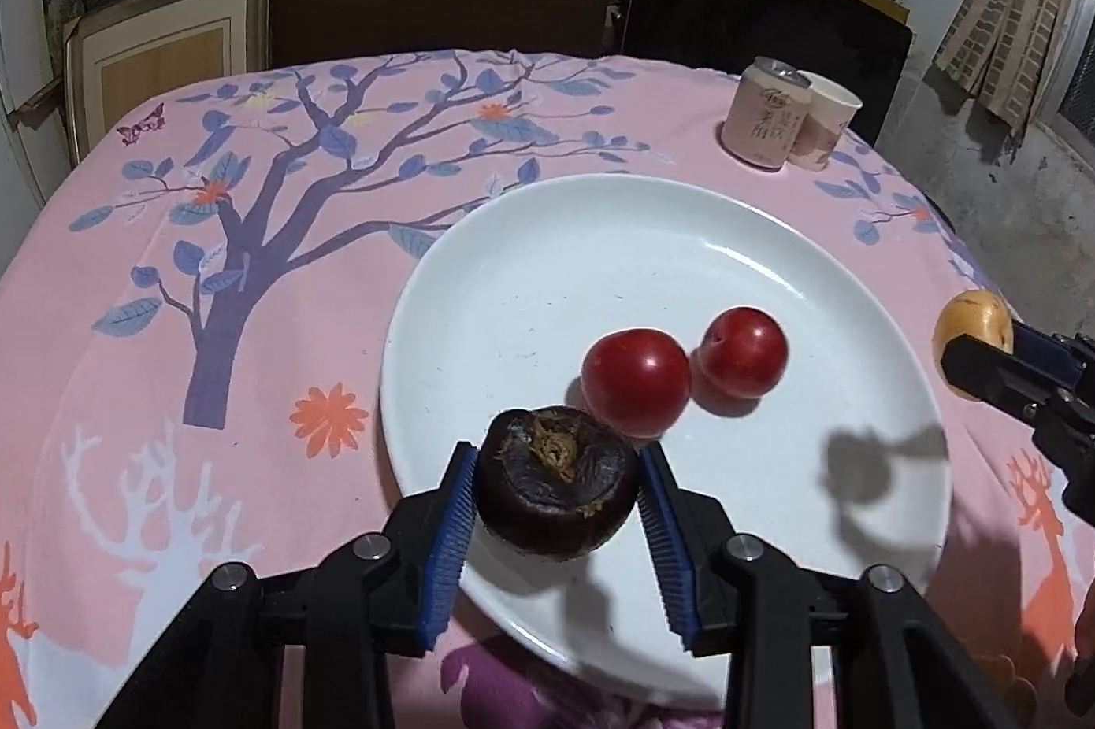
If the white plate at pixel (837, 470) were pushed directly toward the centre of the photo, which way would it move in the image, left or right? Left
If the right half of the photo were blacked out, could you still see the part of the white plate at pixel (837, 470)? No
